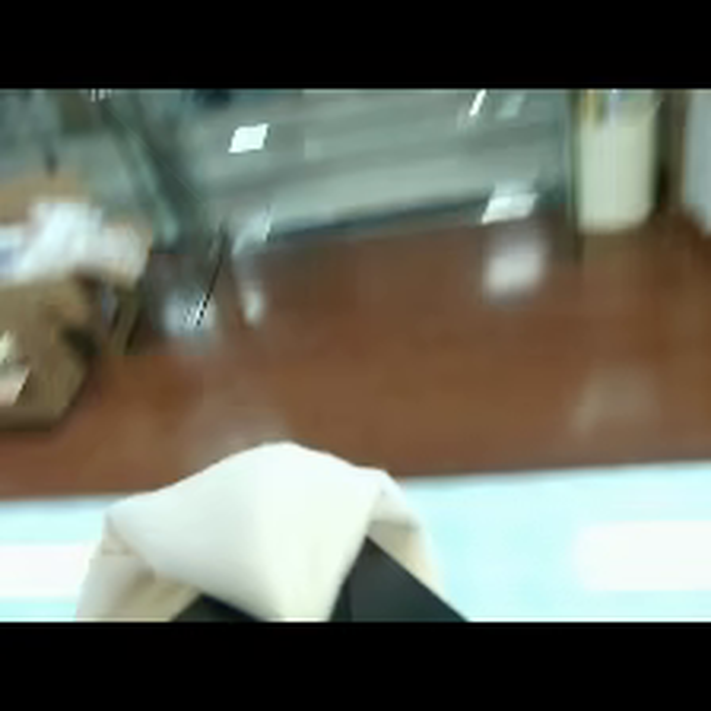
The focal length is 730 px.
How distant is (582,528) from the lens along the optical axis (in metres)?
0.70

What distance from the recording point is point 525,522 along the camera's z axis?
717 millimetres

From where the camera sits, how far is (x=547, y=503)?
28.79 inches

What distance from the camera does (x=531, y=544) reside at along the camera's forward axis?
2.282 feet

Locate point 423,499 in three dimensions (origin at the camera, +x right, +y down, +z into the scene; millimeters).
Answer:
(122, 111, 769)

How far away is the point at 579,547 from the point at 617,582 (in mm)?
49

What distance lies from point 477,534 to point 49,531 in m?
0.50

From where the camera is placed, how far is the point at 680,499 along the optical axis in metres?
0.70

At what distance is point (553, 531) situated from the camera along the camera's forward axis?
70.3cm

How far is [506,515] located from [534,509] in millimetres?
29

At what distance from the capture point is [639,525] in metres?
0.69

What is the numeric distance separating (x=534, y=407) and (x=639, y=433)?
12.2cm

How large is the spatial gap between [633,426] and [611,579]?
9.54 inches

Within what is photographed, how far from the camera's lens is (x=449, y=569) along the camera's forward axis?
69.8 cm

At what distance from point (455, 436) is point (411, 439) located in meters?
0.05

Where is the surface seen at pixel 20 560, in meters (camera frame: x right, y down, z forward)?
(-0.334, 0.192, 0.845)

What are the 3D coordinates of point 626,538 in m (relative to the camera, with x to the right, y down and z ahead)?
(0.298, 0.134, 0.683)

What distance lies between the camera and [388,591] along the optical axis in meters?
0.14
